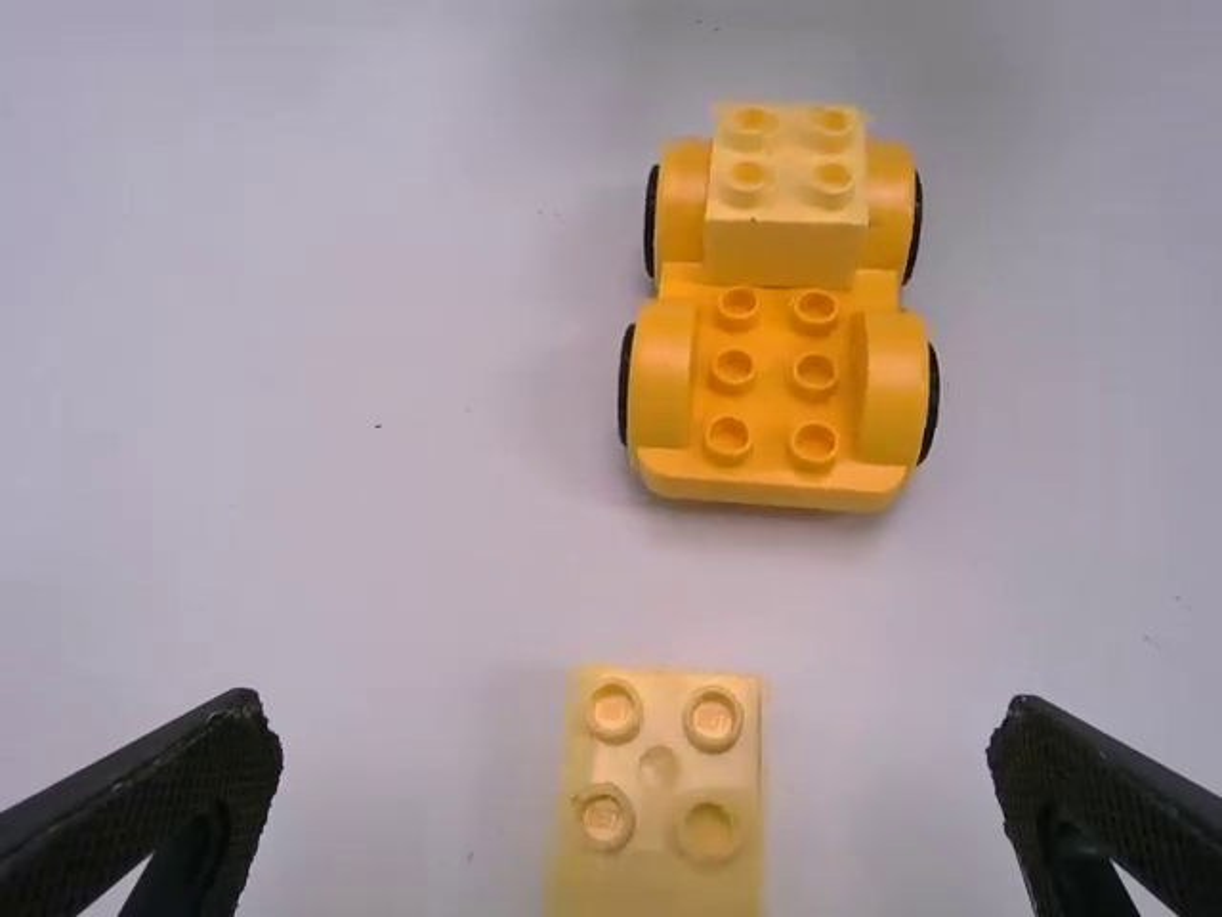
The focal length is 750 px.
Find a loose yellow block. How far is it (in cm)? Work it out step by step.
Pixel: (659, 851)
Edge pixels: (564, 791), (760, 791)
Span in the image = 760 - 564 = 196 px
Physical span: about 3.1 cm
Depth = focal length * physical span / span in the image = 750 * 3.1 / 196 = 11.9 cm
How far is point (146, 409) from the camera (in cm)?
18.4
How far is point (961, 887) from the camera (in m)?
0.124
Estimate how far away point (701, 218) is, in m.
0.160
